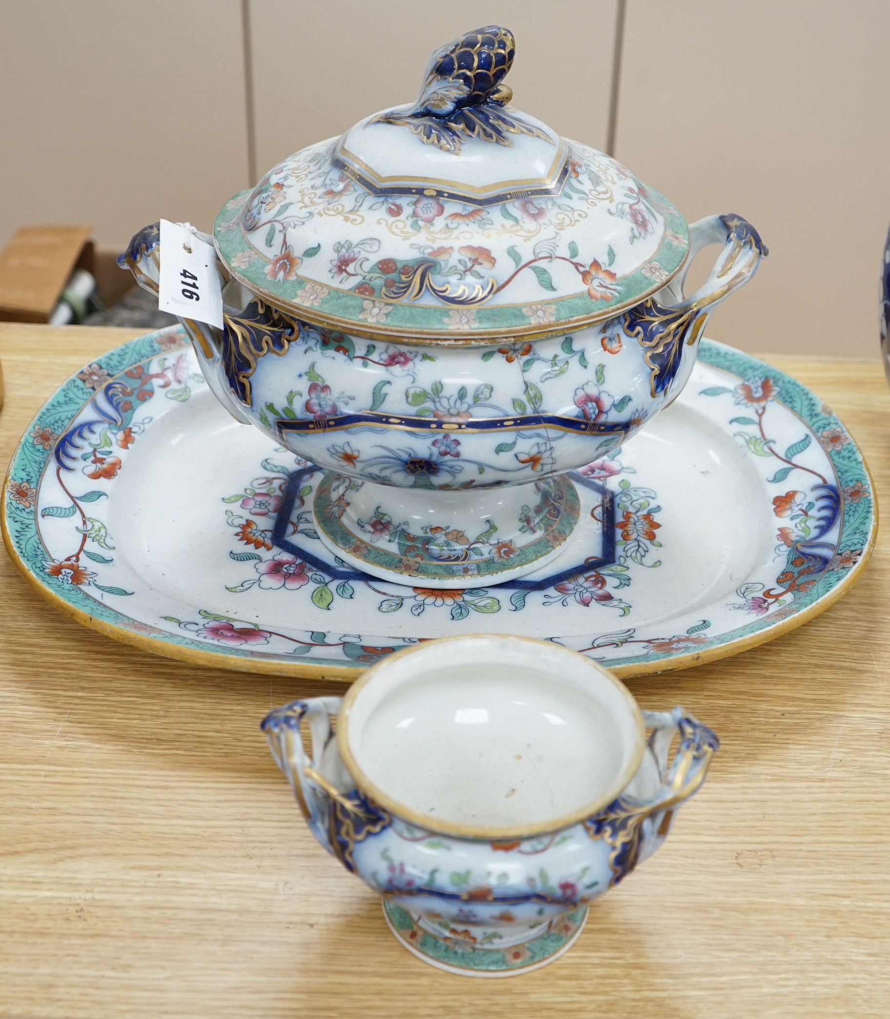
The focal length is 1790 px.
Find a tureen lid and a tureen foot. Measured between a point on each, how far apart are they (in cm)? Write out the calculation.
Tureen lid: pixel (452, 218), depth ≈ 97.7 cm
Tureen foot: pixel (445, 529), depth ≈ 110.4 cm
Offset in the image plane ≈ 17.1 cm
Depth offset = 110.4 - 97.7 = 12.7 cm
Distance = √(offset in the image plane² + depth offset²) = √(17.1² + 12.7²) = 21.3 cm
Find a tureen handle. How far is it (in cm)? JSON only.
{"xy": [197, 331], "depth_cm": 104.7}
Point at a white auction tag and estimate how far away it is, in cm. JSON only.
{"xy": [188, 275], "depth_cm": 102.9}
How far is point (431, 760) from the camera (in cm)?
85.6
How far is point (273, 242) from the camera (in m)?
1.002
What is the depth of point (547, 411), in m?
0.999
